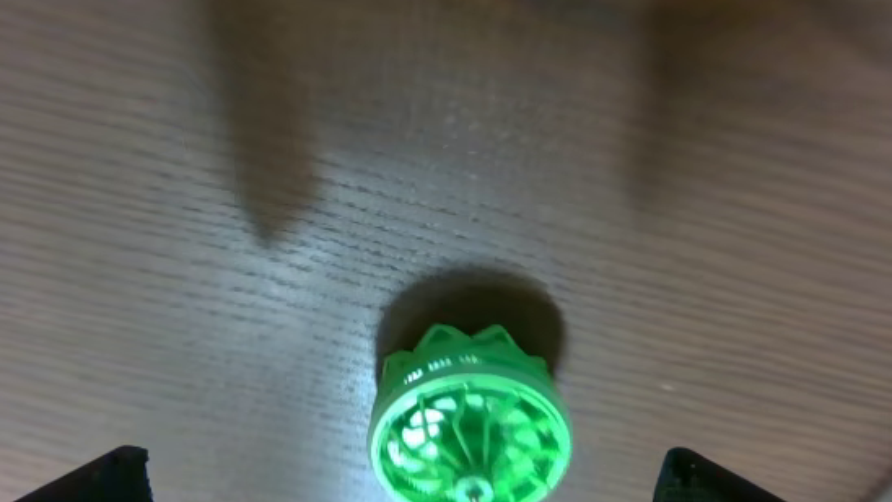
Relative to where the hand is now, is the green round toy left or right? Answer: right
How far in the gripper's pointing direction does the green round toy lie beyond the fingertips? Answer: about 2.8 cm
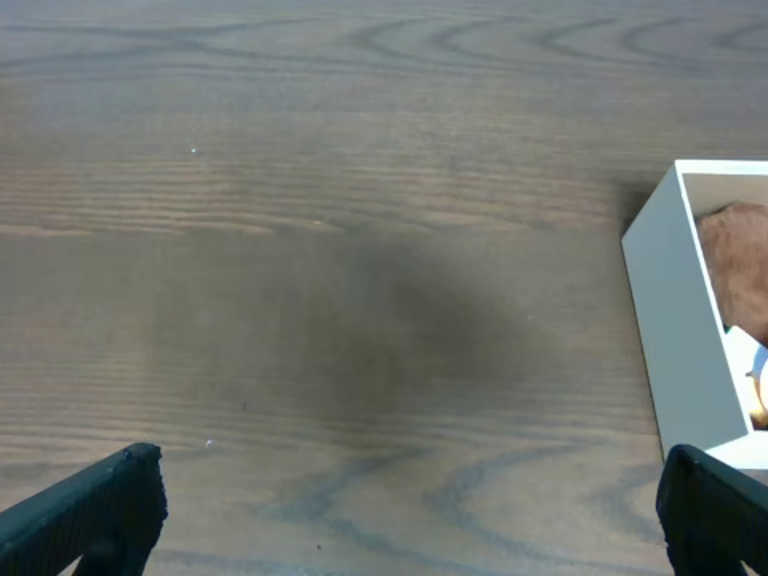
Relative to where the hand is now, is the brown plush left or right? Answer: right
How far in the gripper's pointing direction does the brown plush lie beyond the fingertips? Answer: about 24.7 cm
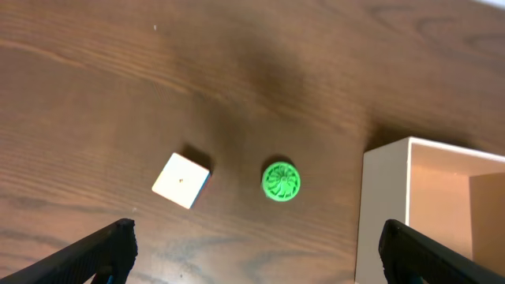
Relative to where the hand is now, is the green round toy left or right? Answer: right
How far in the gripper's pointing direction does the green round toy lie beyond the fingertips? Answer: about 21.8 cm
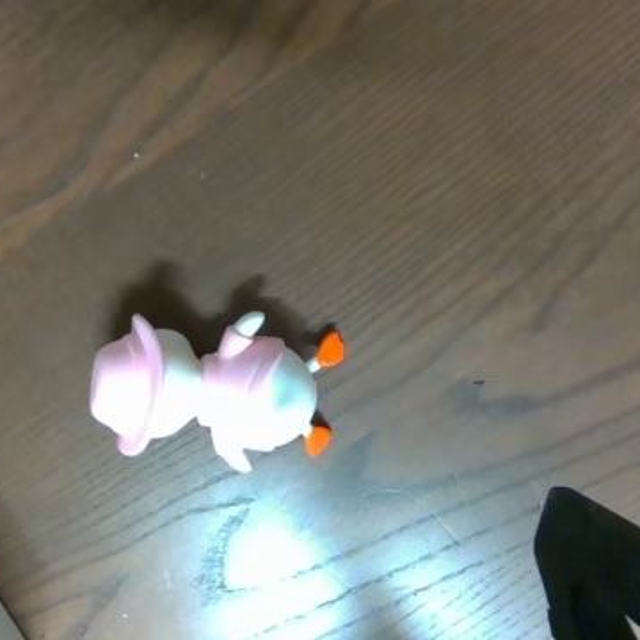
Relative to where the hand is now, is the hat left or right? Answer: left
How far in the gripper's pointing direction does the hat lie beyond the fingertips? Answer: about 15.4 cm
